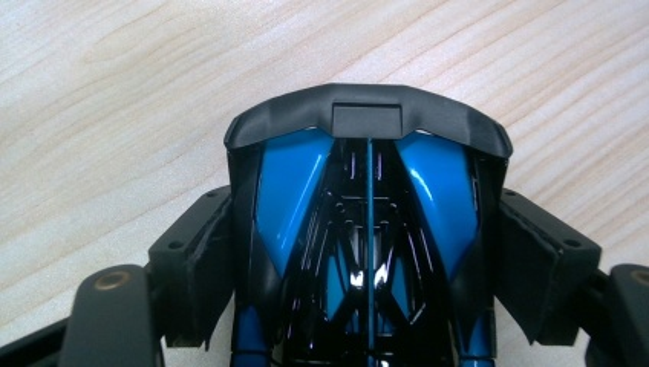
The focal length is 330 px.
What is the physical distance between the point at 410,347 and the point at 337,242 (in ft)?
0.088

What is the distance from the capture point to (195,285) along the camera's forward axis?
0.063 meters

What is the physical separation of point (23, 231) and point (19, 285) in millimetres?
17

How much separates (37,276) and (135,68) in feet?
0.250

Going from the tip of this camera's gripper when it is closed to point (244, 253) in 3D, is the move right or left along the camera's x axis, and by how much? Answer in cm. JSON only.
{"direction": "left", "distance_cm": 2.8}

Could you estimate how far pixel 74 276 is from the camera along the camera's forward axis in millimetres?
103

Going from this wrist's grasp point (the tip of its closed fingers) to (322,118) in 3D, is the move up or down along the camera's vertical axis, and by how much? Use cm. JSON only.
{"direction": "up", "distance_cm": 2.2}

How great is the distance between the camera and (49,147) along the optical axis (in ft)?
0.370

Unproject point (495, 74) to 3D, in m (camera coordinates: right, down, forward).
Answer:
(0.064, -0.041, 0.123)

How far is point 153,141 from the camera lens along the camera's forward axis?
4.49 inches

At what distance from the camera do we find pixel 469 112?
0.237 feet

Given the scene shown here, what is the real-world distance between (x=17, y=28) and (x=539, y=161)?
0.197m

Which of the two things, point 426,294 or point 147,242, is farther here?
point 147,242

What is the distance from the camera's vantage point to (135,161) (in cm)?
11.2

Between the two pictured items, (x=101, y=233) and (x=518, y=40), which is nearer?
(x=101, y=233)

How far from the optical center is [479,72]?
0.405 ft

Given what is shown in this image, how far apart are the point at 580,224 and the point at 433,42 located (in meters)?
0.082

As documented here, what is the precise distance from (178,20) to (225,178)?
66 millimetres

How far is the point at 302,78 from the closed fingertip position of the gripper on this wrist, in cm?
5.0

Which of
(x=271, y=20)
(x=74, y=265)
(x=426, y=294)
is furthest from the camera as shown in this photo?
(x=271, y=20)

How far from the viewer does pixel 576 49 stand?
0.127 metres

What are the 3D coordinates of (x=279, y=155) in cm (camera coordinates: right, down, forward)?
(-1.0, -0.6, 7.4)

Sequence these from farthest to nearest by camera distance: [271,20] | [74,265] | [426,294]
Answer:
[271,20]
[74,265]
[426,294]

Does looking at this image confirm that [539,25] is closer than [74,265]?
No

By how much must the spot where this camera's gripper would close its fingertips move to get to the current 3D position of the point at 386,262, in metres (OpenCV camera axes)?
(0.004, 0.010, -0.041)

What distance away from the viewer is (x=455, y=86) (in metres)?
0.122

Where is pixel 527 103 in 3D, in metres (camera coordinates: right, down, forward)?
(0.074, -0.030, 0.121)
